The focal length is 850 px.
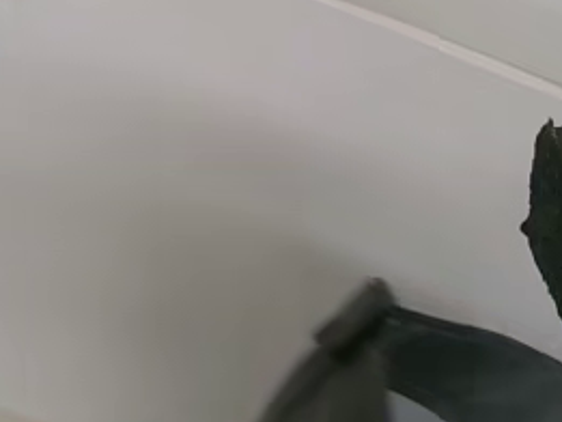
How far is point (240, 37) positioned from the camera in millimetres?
346

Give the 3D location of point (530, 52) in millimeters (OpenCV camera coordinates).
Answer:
(154, -98, 511)

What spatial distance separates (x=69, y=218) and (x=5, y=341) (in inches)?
5.45

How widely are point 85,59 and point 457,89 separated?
0.536ft

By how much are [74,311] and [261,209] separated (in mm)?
158

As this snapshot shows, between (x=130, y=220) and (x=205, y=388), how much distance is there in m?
0.14

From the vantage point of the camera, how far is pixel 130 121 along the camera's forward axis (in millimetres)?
394

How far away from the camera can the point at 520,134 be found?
34.9 centimetres

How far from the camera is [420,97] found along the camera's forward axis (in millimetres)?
347

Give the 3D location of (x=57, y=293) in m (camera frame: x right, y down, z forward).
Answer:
(-0.129, 0.046, 0.501)

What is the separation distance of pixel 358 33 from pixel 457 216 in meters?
0.10

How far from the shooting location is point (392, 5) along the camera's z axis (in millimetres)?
508

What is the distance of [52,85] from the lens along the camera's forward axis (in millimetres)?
388

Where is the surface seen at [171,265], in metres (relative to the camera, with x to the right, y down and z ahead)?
(-0.058, 0.028, 0.459)

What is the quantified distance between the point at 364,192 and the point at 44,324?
23.7 cm

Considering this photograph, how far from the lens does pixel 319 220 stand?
0.41 meters

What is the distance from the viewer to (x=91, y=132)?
1.324 ft

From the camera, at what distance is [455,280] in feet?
1.37
